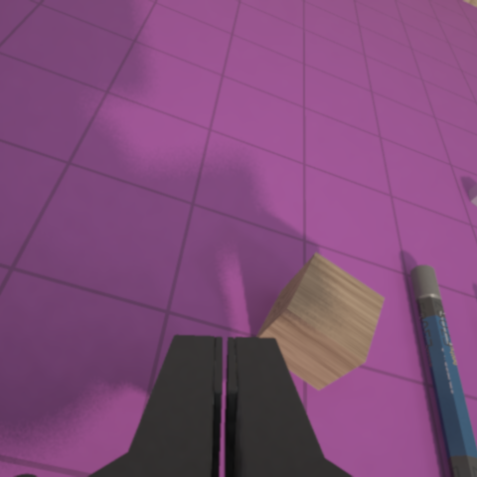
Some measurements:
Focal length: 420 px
To line the gripper up with the cube, it should move 2.5 cm to the right and 0.9 cm up.
Looking through the camera, the cube is about 10.6 cm away.
To grasp the spot at column 45, row 191, the jaws have to slide left.
In the pointing direction, the distance still to close between the jaws and the spot at column 316, row 354 is 1.7 cm.
In the wrist camera frame, the gripper points at the spot at column 45, row 191 by going up.
The left/right displacement of the spot at column 412, row 234 relative to the tool tip is 7.9 cm to the right.
Centering the tool tip on the spot at column 316, row 354 calls for a sideways translation of 2.4 cm to the right.
